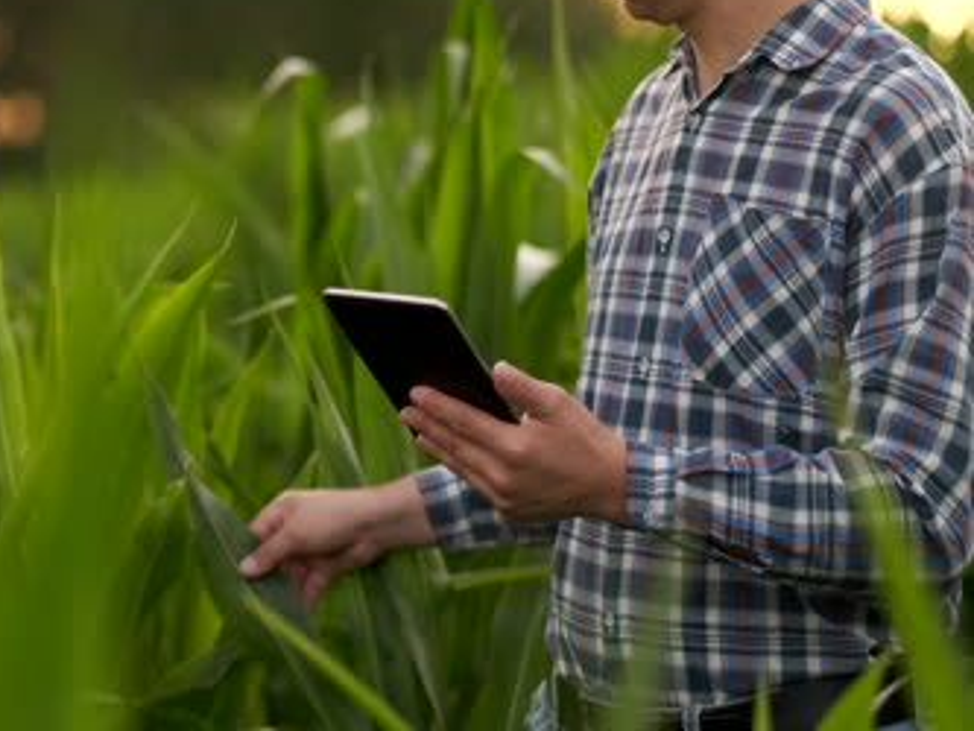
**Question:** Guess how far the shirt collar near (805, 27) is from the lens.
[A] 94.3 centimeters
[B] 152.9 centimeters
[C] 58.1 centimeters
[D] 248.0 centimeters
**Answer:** D

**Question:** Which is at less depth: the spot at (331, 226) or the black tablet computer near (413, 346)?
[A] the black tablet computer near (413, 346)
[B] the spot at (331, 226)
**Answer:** A

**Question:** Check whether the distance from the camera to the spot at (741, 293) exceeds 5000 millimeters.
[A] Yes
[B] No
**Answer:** B

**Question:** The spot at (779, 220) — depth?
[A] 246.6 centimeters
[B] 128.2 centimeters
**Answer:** A

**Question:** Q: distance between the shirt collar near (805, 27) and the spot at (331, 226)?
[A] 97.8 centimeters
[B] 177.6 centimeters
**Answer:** A

